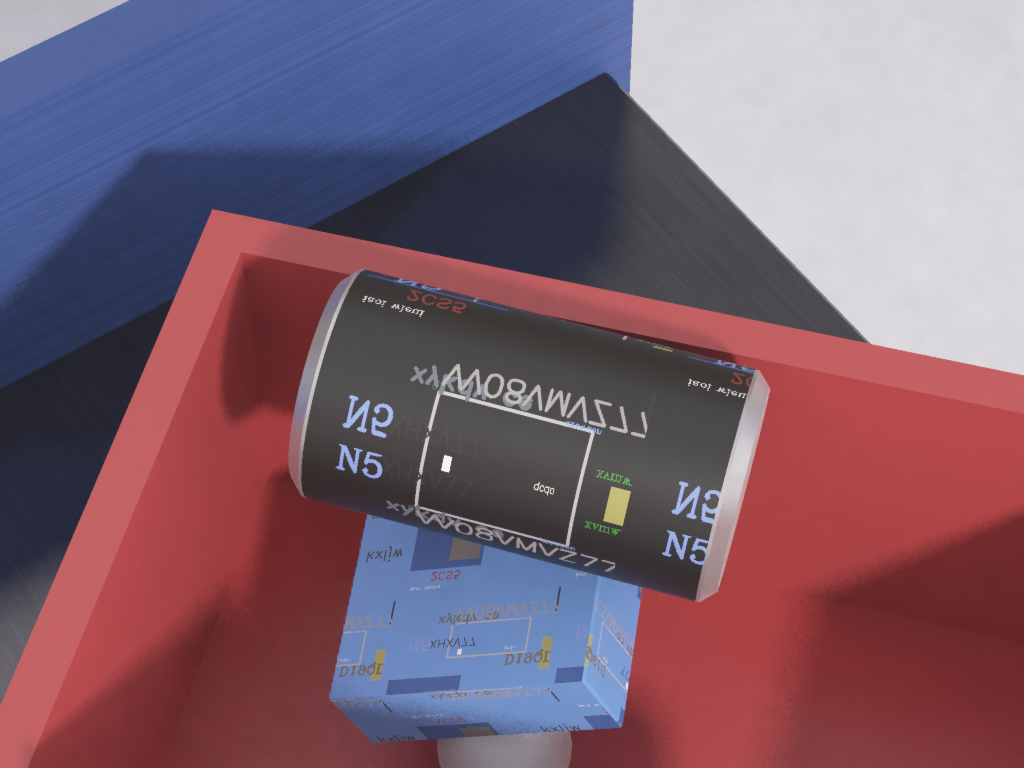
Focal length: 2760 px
### dist the can located at (526, 433) to the box located at (478, 641)?
A) 6.7 inches
B) 3.1 inches
C) 1.4 inches
D) 14.5 inches
B)

### dist pixel (497, 589) to pixel (805, 225)?
A) 27.7 inches
B) 48.7 inches
B)

### dist pixel (914, 440) to pixel (115, 730)?
A) 14.1 inches
B) 9.5 inches
C) 6.5 inches
B)

### dist pixel (13, 634) to pixel (603, 552)?
A) 6.0 inches
B) 8.8 inches
B)

### the depth at the box located at (478, 641)?
A) 115.7 inches
B) 59.7 inches
C) 30.8 inches
C)

### Of the two, pixel (603, 552) and pixel (13, 634), which is closest to the camera?
A) pixel (13, 634)
B) pixel (603, 552)
B)

### depth from camera for the can located at (526, 433)
A) 61.8 inches
B) 132.3 inches
C) 28.9 inches
C)

### Work out how far pixel (805, 225) is from the camera's viewpoint.
A) 78.6 inches
B) 145.8 inches
A)

